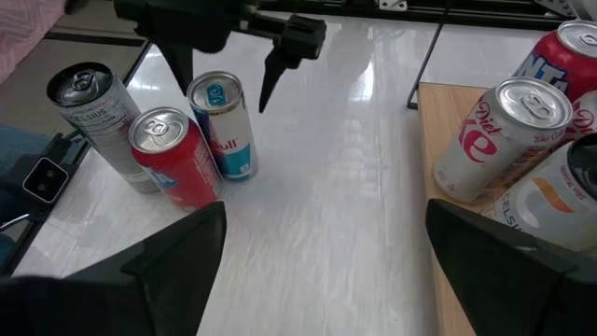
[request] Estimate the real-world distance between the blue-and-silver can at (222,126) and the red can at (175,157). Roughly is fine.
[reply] 5 cm
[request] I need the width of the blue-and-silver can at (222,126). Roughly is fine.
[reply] 5 cm
